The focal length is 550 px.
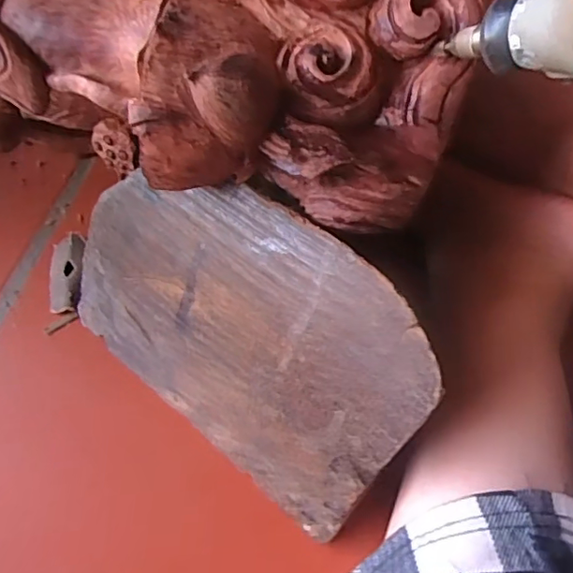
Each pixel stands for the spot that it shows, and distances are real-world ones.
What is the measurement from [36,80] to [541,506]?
0.870ft

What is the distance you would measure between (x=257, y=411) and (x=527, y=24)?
0.195m

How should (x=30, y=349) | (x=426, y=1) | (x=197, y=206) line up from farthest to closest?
(x=30, y=349) → (x=197, y=206) → (x=426, y=1)

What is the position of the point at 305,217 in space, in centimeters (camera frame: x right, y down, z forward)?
(0.8, -2.9, 23.6)

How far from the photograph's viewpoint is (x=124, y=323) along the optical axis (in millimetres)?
311

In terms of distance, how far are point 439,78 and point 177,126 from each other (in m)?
0.102

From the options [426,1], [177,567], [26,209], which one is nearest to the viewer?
[426,1]

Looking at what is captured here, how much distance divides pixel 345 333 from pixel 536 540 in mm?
111

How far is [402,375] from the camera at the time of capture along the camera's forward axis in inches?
8.82

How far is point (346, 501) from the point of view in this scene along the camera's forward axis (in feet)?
0.834

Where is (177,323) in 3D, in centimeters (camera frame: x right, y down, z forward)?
(-5.6, 1.9, 28.2)

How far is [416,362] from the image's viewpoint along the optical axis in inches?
8.66

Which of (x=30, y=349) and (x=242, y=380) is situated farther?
(x=30, y=349)

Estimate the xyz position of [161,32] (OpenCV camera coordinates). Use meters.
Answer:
(-0.042, -0.086, 0.186)

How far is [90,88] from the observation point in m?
0.201

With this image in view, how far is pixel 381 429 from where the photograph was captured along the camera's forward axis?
23.2cm

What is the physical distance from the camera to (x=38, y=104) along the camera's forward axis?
0.696 feet

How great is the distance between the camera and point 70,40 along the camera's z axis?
0.202 m

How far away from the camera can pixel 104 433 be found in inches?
12.69

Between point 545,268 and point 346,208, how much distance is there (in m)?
0.145

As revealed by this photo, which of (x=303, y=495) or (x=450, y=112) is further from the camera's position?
(x=303, y=495)

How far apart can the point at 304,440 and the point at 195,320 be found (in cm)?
7.9

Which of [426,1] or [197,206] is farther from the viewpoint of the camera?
[197,206]
